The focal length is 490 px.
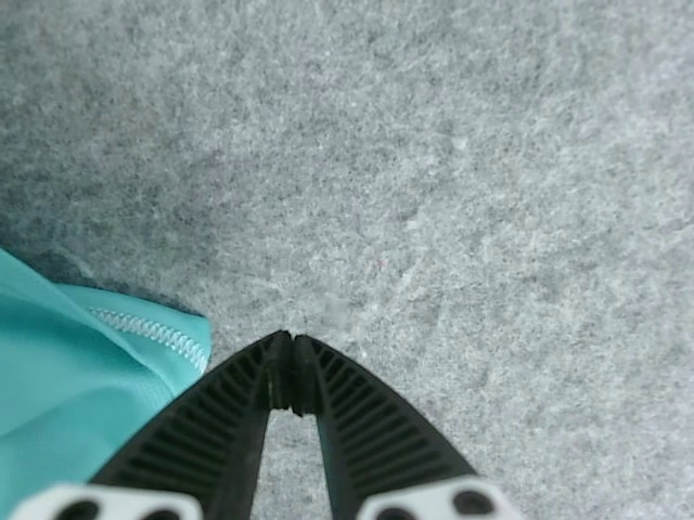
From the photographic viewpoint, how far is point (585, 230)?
0.151 m

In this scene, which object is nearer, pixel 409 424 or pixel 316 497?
pixel 409 424

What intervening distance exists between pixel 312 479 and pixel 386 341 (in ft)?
0.210

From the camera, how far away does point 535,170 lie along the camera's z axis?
147 mm

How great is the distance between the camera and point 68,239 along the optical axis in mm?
175

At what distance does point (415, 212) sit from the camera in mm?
154

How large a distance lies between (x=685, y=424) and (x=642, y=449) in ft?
0.055

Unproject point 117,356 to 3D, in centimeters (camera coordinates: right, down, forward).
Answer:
(-6.7, 3.0, 14.9)

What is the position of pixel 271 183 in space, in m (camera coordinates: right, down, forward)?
(-0.021, -0.023, 0.155)

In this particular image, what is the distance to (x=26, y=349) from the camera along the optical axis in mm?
149

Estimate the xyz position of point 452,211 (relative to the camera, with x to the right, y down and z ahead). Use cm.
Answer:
(3.5, -1.4, 15.3)

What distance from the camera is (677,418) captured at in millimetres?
166

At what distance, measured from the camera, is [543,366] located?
16.7cm

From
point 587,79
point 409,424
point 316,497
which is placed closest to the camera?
point 409,424

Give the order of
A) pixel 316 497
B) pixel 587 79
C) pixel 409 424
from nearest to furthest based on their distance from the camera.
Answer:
1. pixel 409 424
2. pixel 587 79
3. pixel 316 497

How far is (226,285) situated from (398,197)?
66mm

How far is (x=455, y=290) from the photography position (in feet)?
0.526

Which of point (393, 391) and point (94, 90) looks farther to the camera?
point (94, 90)

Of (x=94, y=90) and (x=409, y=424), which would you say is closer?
(x=409, y=424)

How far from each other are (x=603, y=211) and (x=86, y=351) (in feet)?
0.527

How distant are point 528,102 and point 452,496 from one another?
11.1 cm

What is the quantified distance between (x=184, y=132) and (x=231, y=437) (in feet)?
0.325

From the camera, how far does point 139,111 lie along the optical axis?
0.154m
